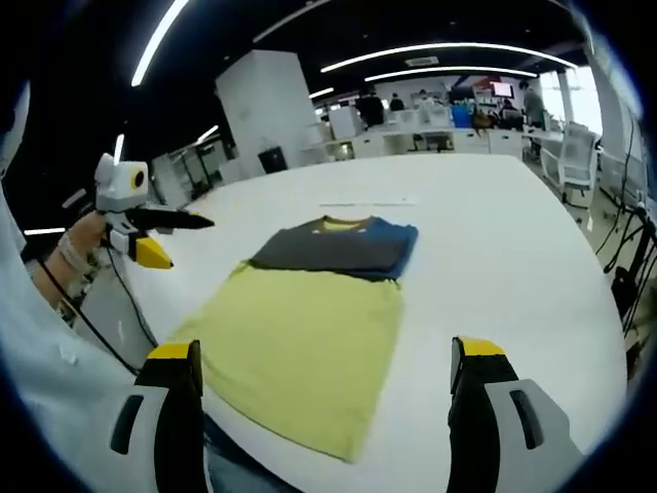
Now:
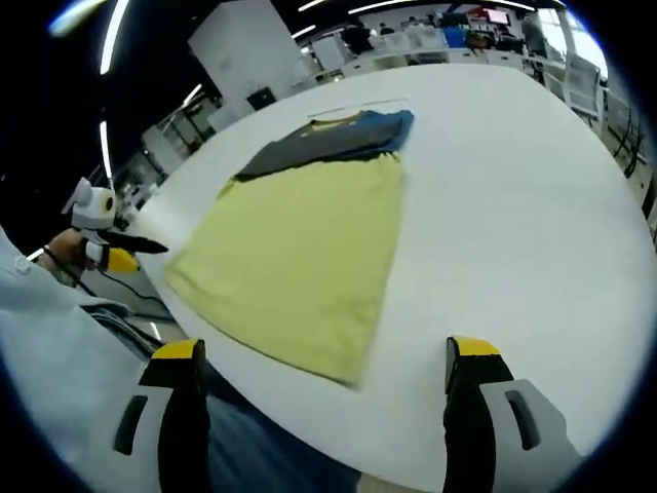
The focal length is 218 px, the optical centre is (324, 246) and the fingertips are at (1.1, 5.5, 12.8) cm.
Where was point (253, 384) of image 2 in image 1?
[264, 454]
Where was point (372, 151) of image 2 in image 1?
[378, 274]
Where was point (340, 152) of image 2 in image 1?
[350, 268]
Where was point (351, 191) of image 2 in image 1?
[357, 313]
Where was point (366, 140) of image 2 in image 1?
[375, 260]
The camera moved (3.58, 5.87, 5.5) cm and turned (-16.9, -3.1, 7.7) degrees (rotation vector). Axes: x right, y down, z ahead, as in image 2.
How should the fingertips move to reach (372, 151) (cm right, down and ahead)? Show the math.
Same point in image 1: (378, 274)
Lens distortion: too large to triangulate
Estimated depth ≈ 25.8 cm
Right of the camera ≈ 6.1 cm
Down from the camera ≈ -12.3 cm
From the fingertips = (right, down, depth) - fingertips = (6.1, -12.3, 25.8) - (1.1, 5.5, 12.8) = (5.0, -17.8, 13.0) cm
Between the fingers? no
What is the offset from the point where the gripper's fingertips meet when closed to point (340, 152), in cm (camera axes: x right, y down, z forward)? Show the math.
Same point in image 1: (350, 268)
Lens distortion: too large to triangulate
Estimated depth ≈ 29.4 cm
Right of the camera ≈ 2.3 cm
Down from the camera ≈ -13.6 cm
From the fingertips = (right, down, depth) - fingertips = (2.3, -13.6, 29.4) - (1.1, 5.5, 12.8) = (1.2, -19.1, 16.6) cm
Between the fingers? no
